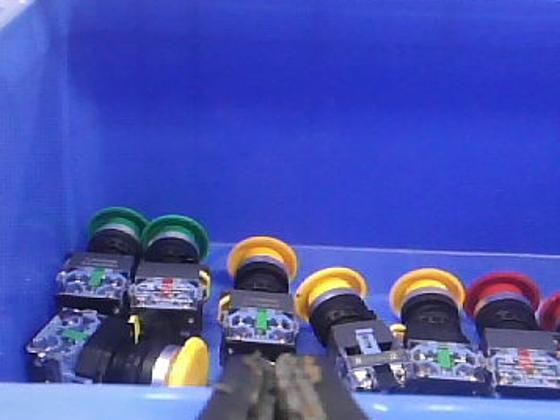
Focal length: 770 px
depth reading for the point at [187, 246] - 41 cm
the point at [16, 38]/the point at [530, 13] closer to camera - The point at [16, 38]
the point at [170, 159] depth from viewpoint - 44 cm
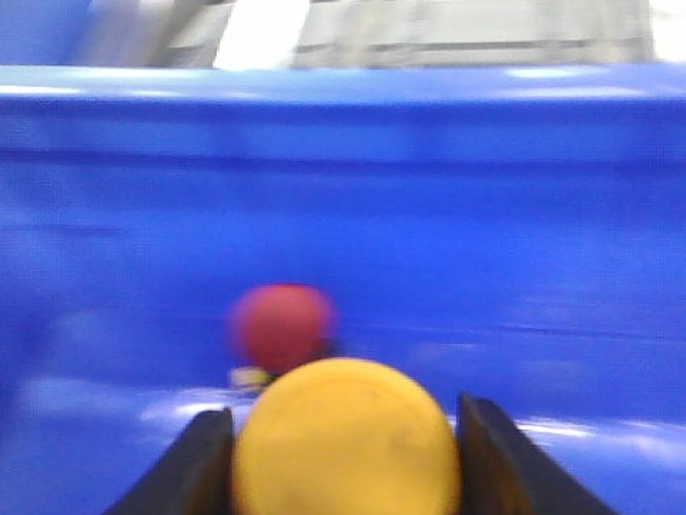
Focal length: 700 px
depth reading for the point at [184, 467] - 9 cm
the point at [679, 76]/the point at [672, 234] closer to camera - The point at [679, 76]
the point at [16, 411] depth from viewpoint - 34 cm
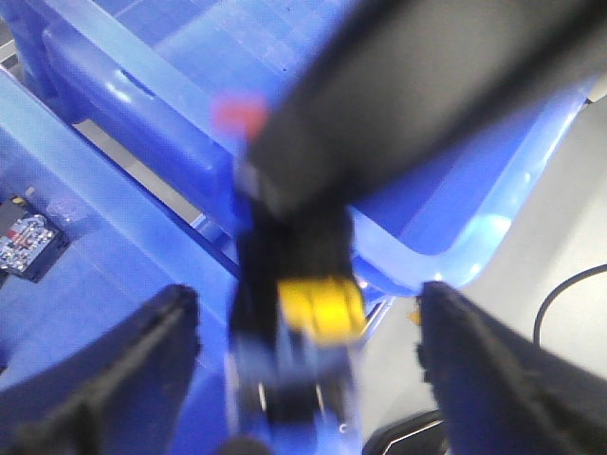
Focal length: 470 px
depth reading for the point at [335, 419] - 13 cm
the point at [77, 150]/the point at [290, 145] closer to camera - The point at [290, 145]
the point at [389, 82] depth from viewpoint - 10 cm
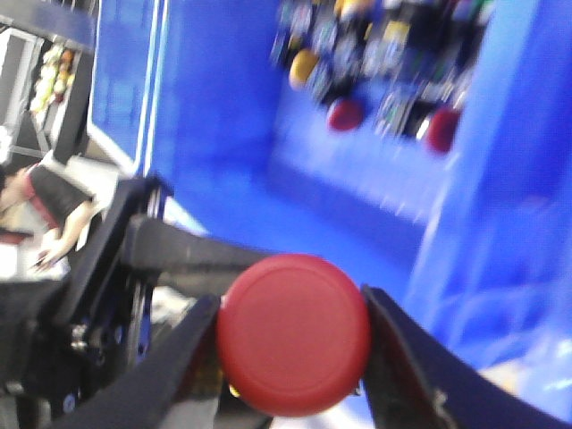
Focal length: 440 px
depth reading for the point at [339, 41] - 41 cm
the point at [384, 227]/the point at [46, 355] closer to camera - The point at [46, 355]
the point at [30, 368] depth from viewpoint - 17 cm
